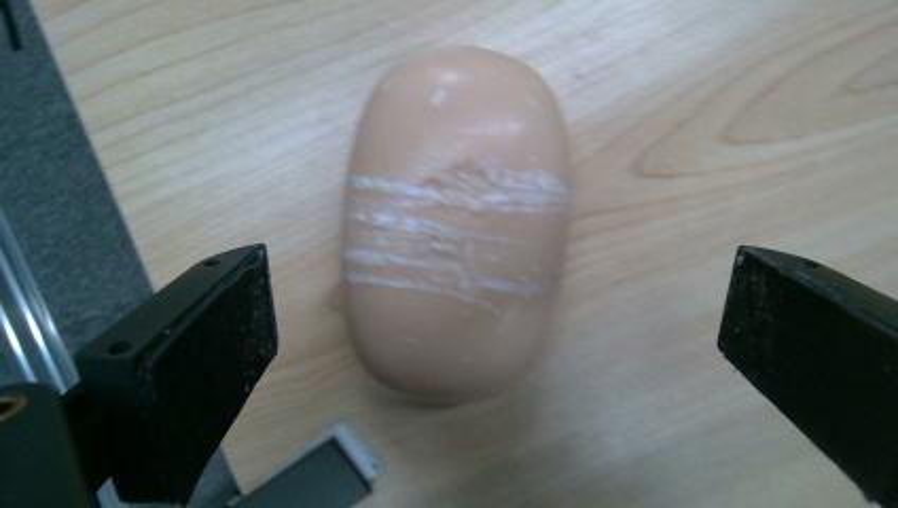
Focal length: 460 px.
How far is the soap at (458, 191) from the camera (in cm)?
11.4
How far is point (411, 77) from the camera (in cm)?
11.2
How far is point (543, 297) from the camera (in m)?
0.112
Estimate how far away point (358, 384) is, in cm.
13.6
